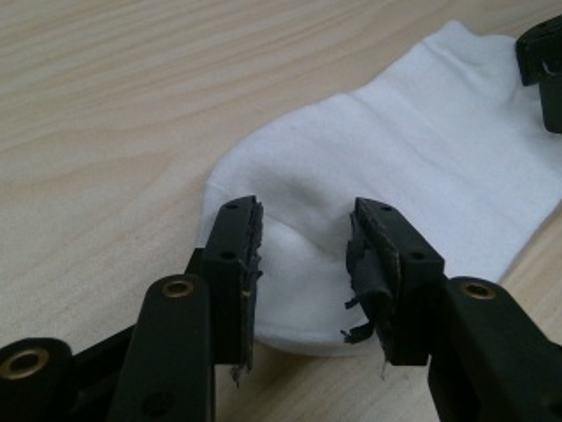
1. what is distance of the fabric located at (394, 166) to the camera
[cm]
12.8
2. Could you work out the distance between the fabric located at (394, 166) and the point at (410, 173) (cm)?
0.6
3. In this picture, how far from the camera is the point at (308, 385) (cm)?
10.1
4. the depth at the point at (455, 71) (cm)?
16.8
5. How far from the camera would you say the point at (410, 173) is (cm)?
13.0
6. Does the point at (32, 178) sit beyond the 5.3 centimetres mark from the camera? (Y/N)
Y.
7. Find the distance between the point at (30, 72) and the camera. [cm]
13.8
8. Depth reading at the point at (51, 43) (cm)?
14.7
